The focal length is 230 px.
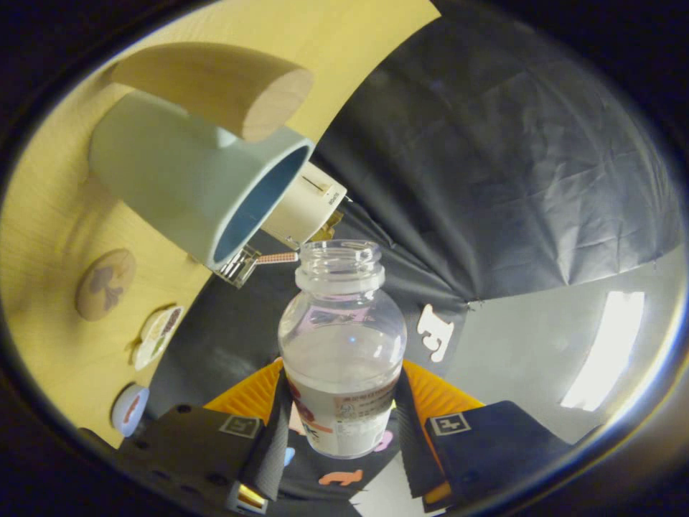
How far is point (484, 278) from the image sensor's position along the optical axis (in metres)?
1.304

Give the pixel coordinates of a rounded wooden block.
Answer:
(220,87)

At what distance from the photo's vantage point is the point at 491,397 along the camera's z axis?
1241mm

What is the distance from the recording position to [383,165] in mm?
952

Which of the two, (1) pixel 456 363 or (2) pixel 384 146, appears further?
(1) pixel 456 363

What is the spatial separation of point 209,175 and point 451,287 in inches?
63.47

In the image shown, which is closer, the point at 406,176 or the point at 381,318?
the point at 381,318

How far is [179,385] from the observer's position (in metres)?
0.491

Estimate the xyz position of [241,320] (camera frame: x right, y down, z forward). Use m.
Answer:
(-0.334, 0.227, 0.687)

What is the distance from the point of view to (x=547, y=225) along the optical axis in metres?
0.848

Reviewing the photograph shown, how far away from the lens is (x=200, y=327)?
0.610 metres

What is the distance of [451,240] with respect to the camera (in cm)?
117.5

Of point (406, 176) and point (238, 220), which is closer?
point (238, 220)

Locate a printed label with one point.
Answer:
(363, 409)

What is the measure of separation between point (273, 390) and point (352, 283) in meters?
0.074

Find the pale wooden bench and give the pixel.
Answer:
(47,286)

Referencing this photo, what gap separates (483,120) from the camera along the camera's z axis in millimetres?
631

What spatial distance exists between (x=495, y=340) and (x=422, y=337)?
80.2 cm

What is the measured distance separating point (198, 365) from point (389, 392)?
72.8 cm

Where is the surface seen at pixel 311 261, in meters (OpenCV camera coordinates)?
(-0.014, 0.002, 0.099)

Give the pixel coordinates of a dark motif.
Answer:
(105, 283)
